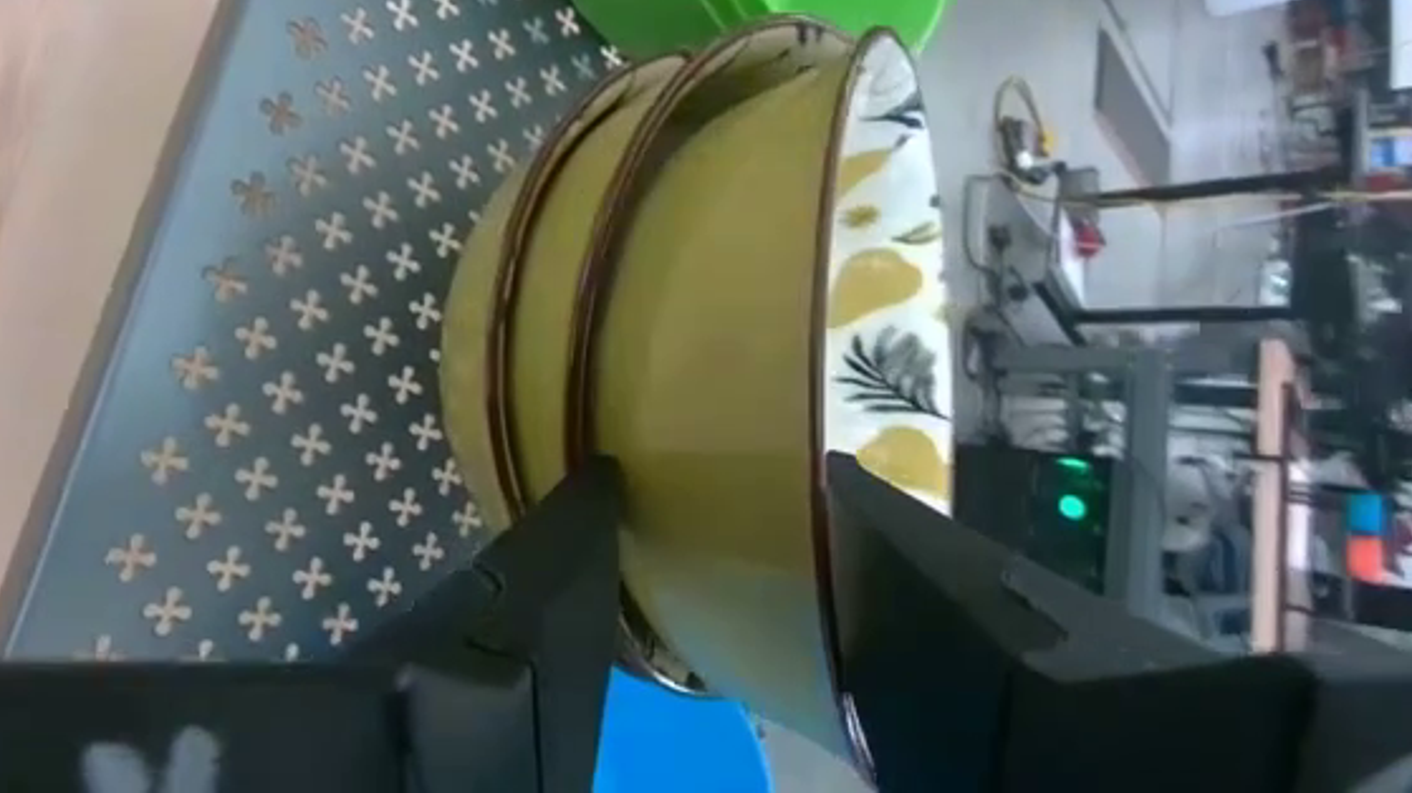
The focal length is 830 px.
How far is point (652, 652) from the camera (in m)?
0.114
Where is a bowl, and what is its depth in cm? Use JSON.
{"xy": [761, 329], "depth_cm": 9.1}
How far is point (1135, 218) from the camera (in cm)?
358.4
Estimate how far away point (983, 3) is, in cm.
268.5
